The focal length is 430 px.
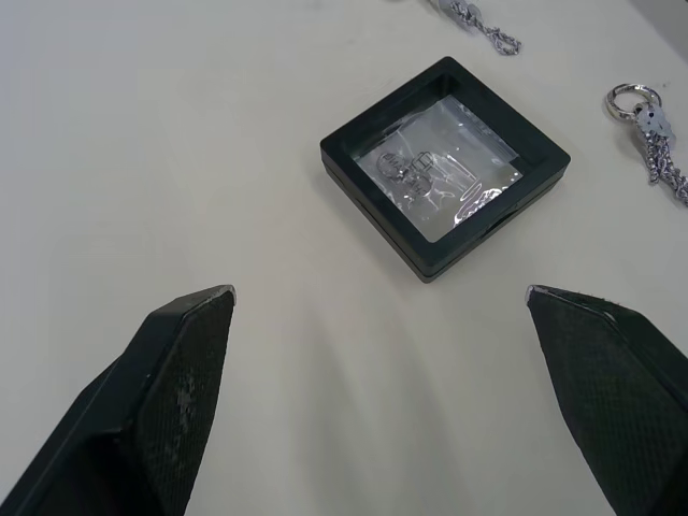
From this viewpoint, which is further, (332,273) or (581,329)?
(332,273)

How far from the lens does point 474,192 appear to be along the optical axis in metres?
0.169

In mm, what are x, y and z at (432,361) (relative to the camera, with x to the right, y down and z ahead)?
(31, 37, 148)

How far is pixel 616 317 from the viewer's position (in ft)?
0.238

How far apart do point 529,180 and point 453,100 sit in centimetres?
4.8

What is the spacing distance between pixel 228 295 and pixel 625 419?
7.8 cm

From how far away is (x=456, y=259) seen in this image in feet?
0.514

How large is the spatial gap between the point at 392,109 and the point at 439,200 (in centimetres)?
4.2

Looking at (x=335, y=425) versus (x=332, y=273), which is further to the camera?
(x=332, y=273)

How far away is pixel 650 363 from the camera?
6.3 cm

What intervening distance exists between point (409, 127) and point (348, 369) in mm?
102

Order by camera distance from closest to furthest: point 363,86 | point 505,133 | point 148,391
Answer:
point 148,391
point 505,133
point 363,86

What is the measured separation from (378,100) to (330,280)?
3.43 inches

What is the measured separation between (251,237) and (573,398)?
130mm

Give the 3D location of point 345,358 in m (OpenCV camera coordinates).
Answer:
(0.000, 0.036, 0.152)

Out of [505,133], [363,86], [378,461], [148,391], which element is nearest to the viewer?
[148,391]

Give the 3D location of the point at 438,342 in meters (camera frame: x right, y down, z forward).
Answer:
(0.033, 0.030, 0.150)

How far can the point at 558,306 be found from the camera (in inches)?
3.42

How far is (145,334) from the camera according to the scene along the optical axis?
69mm

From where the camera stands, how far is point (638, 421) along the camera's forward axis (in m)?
0.064

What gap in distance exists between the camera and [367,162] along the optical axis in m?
0.172

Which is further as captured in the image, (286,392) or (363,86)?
(363,86)

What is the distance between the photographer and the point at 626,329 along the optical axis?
6.9cm
